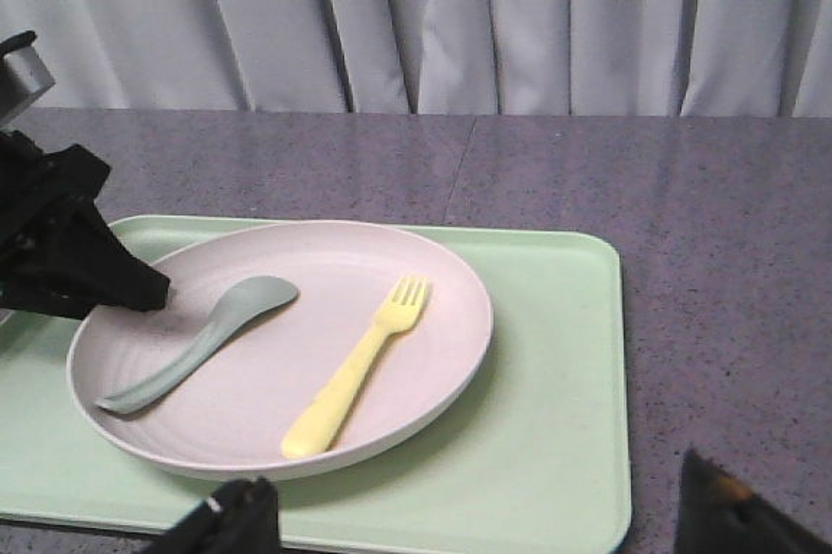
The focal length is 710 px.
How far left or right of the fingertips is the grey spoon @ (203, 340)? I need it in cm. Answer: 15.7 to the left
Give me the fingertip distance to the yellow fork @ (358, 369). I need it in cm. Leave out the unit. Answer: 28.4
